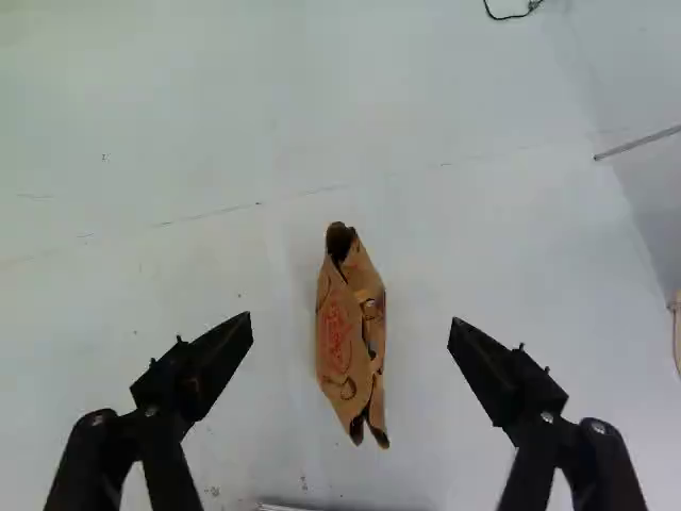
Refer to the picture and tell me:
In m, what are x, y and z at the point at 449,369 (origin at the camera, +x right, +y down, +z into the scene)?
(0.287, 0.301, 0.736)

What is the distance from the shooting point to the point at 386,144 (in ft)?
2.777

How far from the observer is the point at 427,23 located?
93.0cm

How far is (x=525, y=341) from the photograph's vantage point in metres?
0.754

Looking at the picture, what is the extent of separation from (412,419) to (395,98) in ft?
3.373

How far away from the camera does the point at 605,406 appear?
0.729m

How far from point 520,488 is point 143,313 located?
0.951 meters

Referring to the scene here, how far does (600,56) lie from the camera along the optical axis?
0.923 metres

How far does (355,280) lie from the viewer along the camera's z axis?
0.452 metres

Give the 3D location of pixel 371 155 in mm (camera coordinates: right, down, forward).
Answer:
(70, -364, 839)

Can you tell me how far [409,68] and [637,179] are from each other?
88.5 cm

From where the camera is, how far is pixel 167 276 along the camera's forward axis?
0.768 m

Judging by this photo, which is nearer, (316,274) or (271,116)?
(316,274)

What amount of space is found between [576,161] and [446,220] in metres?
0.513

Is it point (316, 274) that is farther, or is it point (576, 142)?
point (576, 142)

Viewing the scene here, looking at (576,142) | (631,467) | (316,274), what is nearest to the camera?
(631,467)

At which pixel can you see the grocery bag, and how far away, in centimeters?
(335, 341), 57.7 centimeters

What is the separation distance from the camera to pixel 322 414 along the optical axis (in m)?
0.710
